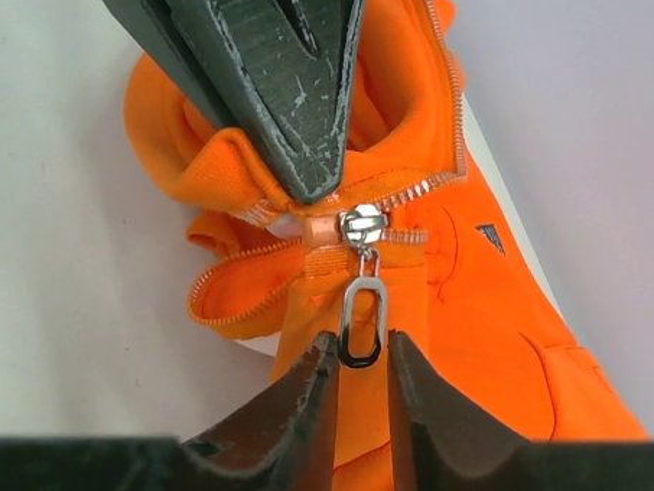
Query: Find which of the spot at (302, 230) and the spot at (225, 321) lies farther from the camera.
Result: That would be the spot at (225, 321).
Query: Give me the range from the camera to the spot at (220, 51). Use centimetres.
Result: That's 13.0 centimeters.
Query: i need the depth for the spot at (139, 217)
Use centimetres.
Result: Around 32.2 centimeters.
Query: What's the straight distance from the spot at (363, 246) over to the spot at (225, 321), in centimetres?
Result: I get 7.8 centimeters.
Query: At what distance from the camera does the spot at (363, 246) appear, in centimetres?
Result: It's 14.9 centimeters away.
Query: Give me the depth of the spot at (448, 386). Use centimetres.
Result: Its depth is about 10.1 centimeters.
